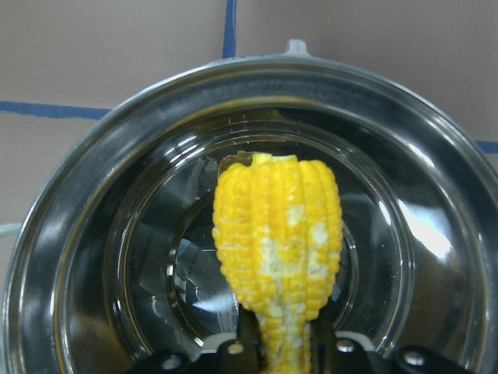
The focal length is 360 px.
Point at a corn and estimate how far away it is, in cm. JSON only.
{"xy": [278, 234], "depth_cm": 12.6}
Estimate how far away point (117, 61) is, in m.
0.284
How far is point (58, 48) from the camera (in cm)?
28.2
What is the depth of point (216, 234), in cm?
13.7
